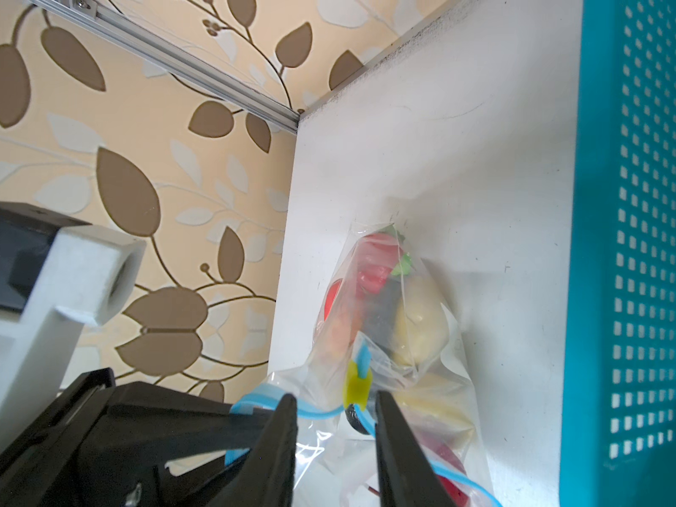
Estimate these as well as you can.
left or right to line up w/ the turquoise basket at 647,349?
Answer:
Right, no doubt.
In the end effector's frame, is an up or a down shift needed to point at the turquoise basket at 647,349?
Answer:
It's down in the gripper's frame.
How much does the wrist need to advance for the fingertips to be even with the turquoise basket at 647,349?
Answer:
Looks like 0.050 meters.
